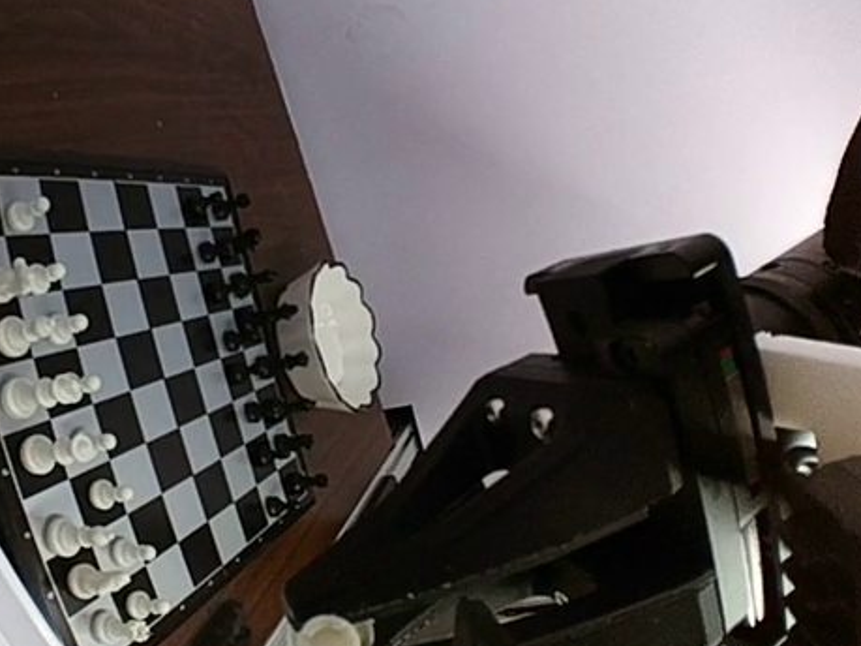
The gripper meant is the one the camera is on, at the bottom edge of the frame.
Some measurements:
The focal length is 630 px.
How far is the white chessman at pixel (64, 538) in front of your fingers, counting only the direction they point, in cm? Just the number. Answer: 13.6
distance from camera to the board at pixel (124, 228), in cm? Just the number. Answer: 37.3
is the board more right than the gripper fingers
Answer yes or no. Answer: No.
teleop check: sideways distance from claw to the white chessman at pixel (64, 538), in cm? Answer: 13.9 left
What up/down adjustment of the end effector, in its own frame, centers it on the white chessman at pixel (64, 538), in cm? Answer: 12.9 down
